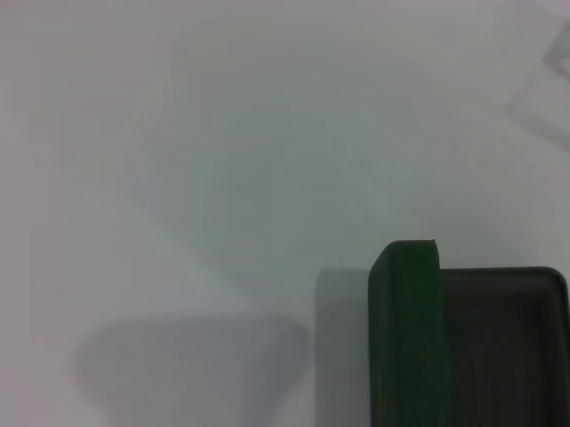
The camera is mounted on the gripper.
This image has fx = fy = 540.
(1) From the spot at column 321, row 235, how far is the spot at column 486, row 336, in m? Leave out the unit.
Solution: 0.091
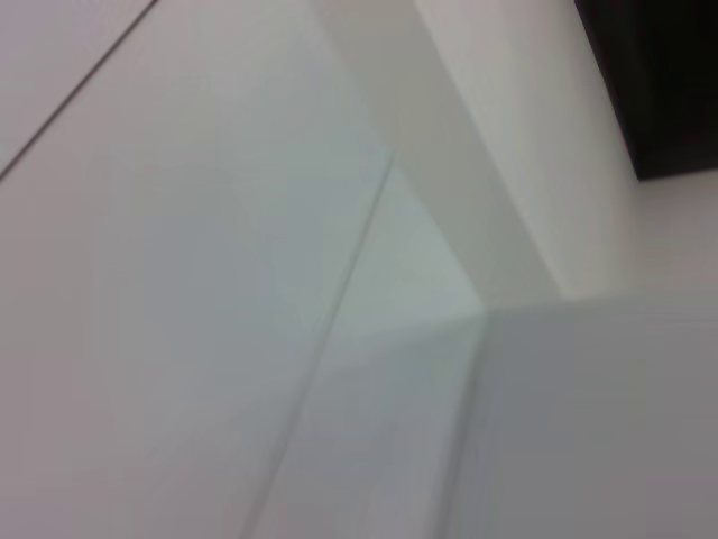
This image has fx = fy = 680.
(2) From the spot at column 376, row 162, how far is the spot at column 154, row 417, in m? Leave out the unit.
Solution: 0.530
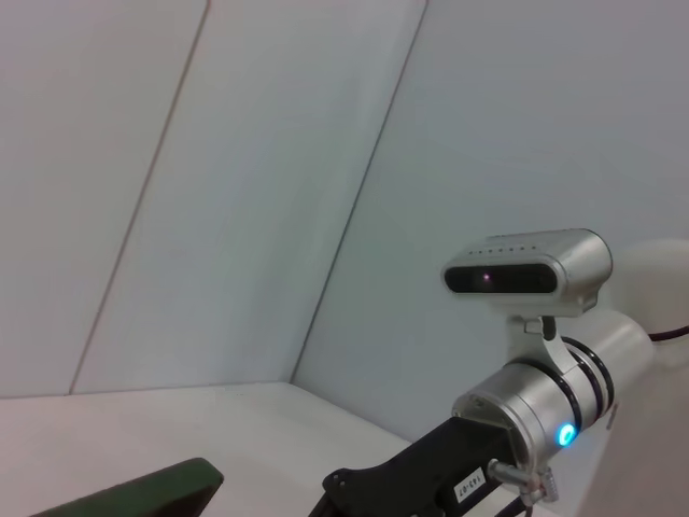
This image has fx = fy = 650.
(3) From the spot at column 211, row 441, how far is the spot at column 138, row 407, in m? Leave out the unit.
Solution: 0.075
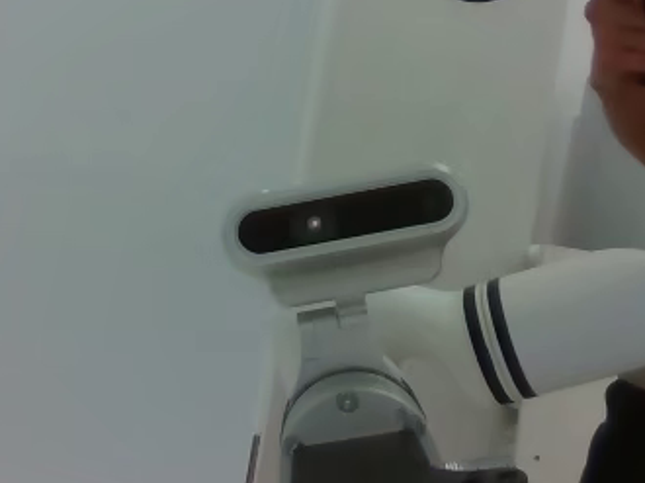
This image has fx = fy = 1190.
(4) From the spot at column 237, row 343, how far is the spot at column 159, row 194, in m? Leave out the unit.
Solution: 0.120
